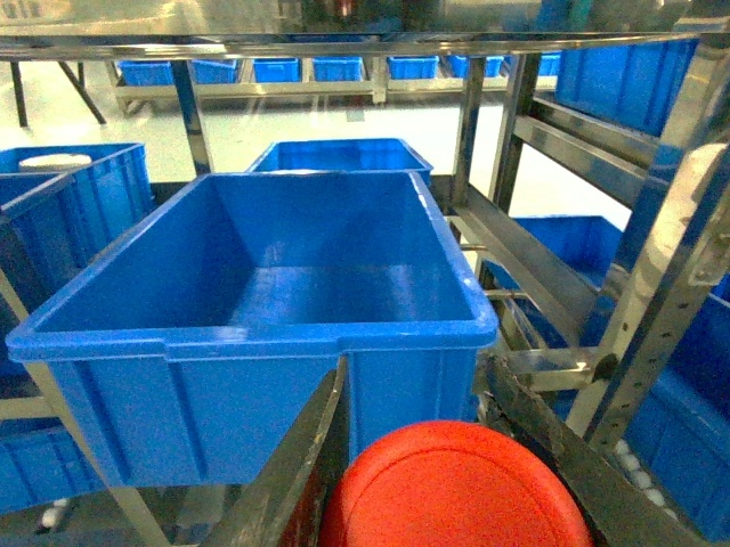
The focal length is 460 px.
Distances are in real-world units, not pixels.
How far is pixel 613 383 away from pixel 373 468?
67.9cm

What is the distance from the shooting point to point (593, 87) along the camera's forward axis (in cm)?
96.5

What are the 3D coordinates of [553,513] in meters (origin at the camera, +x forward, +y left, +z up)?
(0.065, -0.025, -0.033)

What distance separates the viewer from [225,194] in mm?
751

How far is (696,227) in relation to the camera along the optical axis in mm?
501

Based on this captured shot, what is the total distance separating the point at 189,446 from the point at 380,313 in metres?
0.363

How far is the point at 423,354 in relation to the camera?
338mm

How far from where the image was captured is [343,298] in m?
0.727

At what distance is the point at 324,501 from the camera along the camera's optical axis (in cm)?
7.0

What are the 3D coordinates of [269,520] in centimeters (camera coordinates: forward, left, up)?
(6.0, 1.4, -3.1)

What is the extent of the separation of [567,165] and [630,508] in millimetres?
918

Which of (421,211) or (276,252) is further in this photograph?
(276,252)

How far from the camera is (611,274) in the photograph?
59.3 centimetres

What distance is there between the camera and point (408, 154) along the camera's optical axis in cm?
102.2

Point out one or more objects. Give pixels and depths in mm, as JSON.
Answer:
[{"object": "large open blue plastic bin", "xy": [275, 286], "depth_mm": 755}]

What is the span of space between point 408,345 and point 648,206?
1.185ft

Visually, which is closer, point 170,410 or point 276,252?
point 170,410

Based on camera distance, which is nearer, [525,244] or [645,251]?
[645,251]
